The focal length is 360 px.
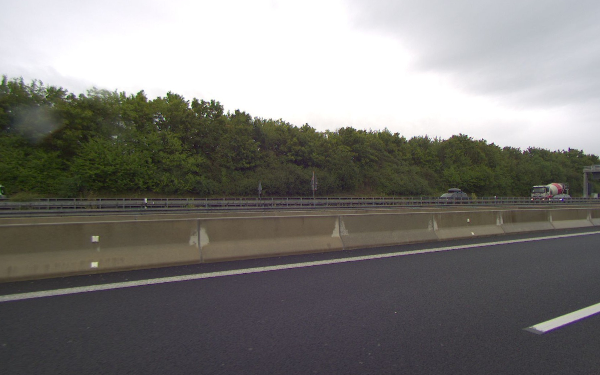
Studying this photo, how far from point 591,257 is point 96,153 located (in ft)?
138

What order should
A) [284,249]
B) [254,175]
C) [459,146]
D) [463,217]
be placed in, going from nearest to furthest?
[284,249], [463,217], [254,175], [459,146]

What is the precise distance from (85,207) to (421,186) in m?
56.9

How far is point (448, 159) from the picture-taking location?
72.5 m

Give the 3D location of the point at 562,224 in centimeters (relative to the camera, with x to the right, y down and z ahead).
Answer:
(1066, 144, 1487)

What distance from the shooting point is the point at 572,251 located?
29.2ft

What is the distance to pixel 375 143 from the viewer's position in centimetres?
6716

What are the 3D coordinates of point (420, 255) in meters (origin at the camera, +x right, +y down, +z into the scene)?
(2.63, 1.42, 7.89)

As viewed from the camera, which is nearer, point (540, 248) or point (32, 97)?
point (540, 248)

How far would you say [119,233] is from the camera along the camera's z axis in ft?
20.4

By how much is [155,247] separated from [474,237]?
30.6 feet

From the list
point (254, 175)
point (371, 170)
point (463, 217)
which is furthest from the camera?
point (371, 170)

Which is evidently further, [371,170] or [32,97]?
[371,170]

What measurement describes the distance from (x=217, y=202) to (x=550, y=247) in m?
20.7

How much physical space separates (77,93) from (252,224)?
41.5 metres

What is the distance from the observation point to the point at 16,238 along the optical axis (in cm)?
545

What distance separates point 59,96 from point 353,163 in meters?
43.2

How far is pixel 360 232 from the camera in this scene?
924 centimetres

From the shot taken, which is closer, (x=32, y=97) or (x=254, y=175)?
(x=32, y=97)

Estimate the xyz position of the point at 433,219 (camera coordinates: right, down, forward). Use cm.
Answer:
(397, 91, 1081)

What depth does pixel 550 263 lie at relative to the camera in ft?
24.0

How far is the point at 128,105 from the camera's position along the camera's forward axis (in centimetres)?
4203

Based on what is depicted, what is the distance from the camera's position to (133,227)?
248 inches
